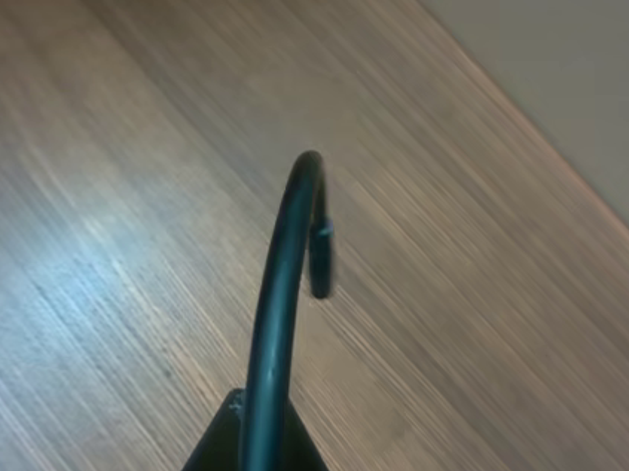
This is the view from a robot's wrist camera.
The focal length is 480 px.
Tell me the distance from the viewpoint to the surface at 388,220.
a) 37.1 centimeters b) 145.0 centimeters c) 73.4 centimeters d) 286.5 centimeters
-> a
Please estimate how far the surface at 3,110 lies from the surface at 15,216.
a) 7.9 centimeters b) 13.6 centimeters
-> a
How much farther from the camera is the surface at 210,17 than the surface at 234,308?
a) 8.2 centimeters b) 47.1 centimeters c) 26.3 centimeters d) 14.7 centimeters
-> a
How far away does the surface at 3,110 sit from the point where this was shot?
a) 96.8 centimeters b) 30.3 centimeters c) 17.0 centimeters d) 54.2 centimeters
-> b
